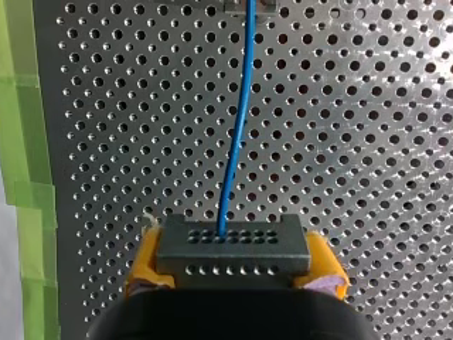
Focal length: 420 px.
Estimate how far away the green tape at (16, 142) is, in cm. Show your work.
Real size ≈ 4.9 cm
Edges: (1, 172), (49, 166)
Apparent size = √((49 - 1)² + (172 - 166)²) = 48 px
Depth = focal length · real size / apparent size = 420 · 4.9 / 48 = 42.9 cm
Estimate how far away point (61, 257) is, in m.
0.440
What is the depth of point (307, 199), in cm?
39.3
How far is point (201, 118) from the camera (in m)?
0.380
